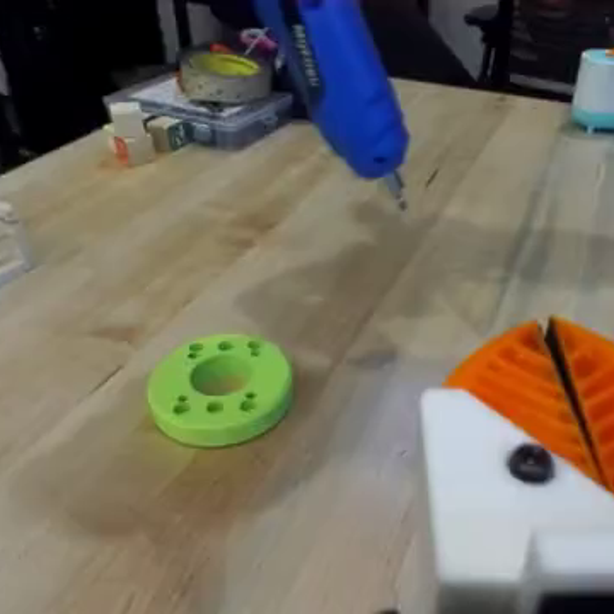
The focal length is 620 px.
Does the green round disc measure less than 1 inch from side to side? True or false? false
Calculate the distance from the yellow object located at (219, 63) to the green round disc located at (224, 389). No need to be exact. 22 inches
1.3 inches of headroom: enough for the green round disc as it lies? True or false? true
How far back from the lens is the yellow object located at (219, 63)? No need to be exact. 31 inches
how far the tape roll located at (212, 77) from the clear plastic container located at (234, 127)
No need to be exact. 3 inches
